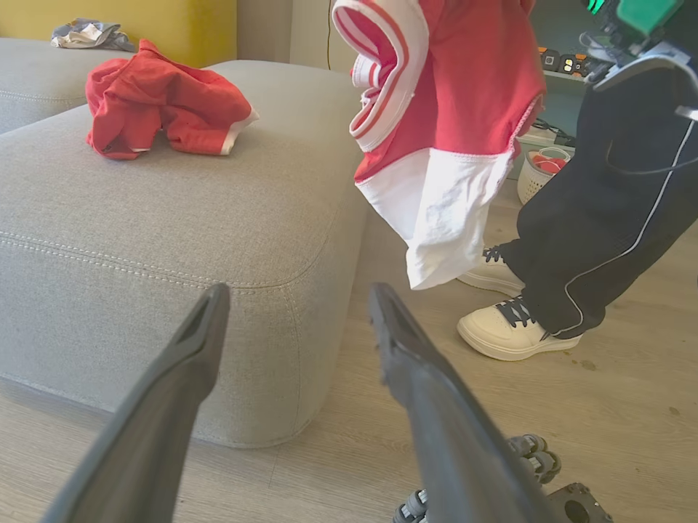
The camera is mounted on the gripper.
Who's closer to the camera, point (686, 472) or point (472, 24)? Answer: Point (472, 24).
How far from the camera would you say point (155, 502) is? Answer: Roughly 5.8cm.
Depth check: is point (555, 195) in front of point (318, 277) from the camera's point of view? Yes or no? Answer: No.
